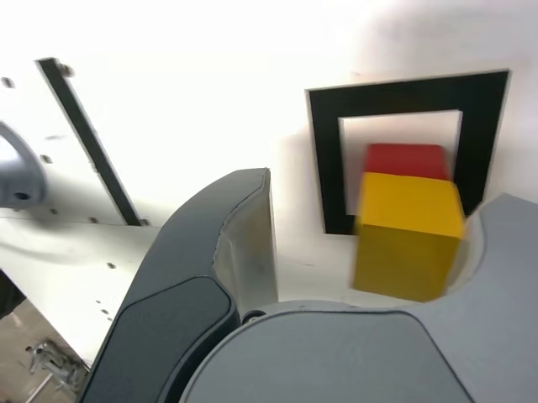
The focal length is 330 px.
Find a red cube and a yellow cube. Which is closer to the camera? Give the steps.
Red cube: pixel (403, 159), depth ≈ 17.2 cm
Yellow cube: pixel (407, 243), depth ≈ 12.9 cm
Compare the depths: 12.9 < 17.2
Closer to the camera: yellow cube
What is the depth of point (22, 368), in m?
3.357
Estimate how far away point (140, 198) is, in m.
0.283
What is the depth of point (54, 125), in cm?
26.3
